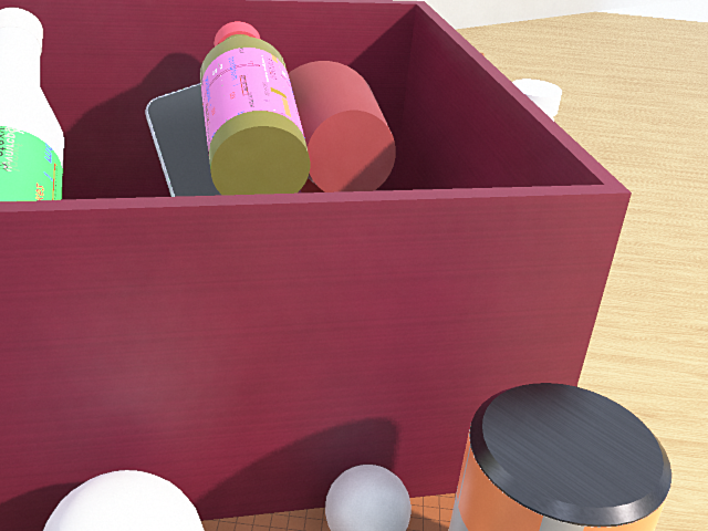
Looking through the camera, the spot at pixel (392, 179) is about 67.6 cm away.
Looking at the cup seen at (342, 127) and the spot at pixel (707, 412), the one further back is the spot at pixel (707, 412).
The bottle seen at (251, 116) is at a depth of 44.5 cm.
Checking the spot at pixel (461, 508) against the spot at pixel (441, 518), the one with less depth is the spot at pixel (461, 508).
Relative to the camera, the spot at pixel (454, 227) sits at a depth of 35.7 cm.
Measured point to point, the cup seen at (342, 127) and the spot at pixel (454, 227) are 16.6 cm apart.
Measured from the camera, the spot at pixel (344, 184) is 51.6 cm away.
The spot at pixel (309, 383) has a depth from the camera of 38.3 cm.
